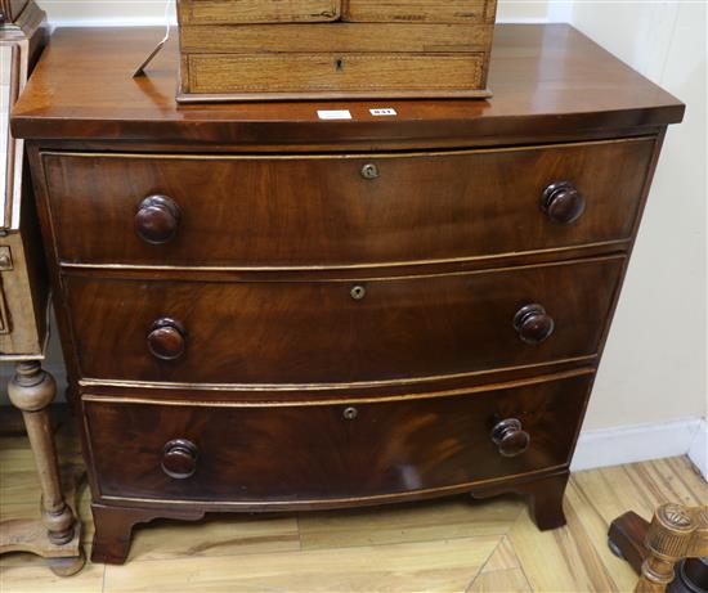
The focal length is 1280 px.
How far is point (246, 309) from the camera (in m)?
1.919
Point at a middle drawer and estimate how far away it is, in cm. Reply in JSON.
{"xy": [339, 326], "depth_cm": 195.1}
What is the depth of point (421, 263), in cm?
190.0
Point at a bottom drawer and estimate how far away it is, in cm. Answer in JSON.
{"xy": [331, 445], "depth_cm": 209.5}
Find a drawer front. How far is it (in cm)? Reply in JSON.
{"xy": [337, 206], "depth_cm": 183.0}
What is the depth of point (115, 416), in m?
2.029
